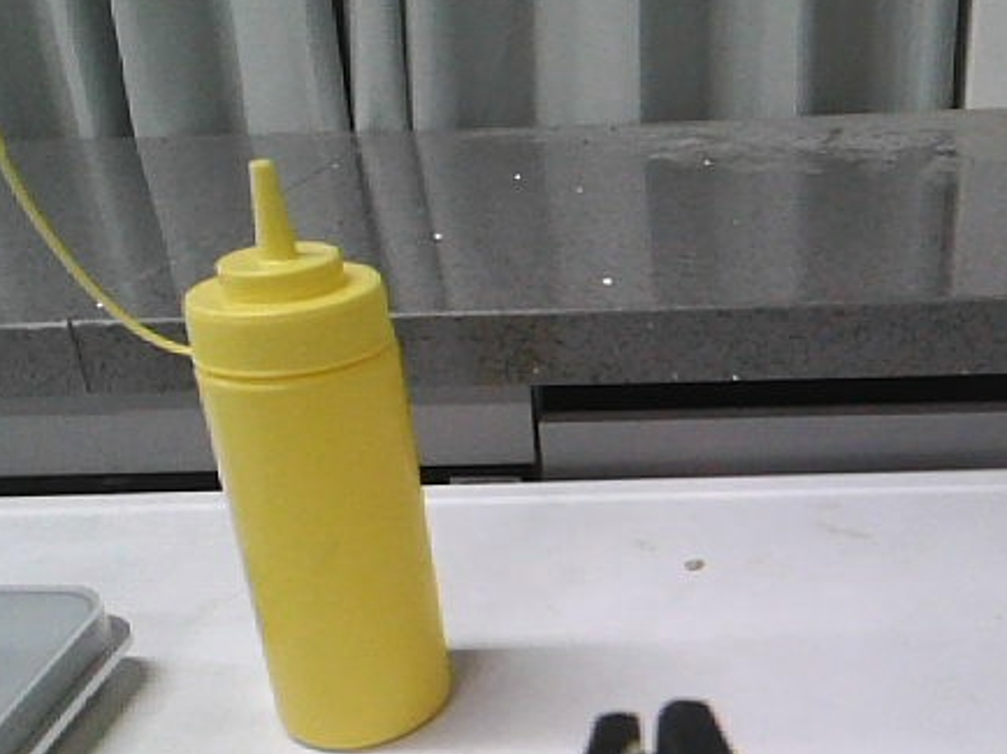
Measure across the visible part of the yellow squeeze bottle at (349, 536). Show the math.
True size ≈ 17.6 cm
Endpoints: (216, 266), (436, 711)
Size in pixels = √((436 − 216)² + (711 − 266)²) = 496 px
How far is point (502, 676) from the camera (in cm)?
44.8
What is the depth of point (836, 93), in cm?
113.5
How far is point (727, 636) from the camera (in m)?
0.468
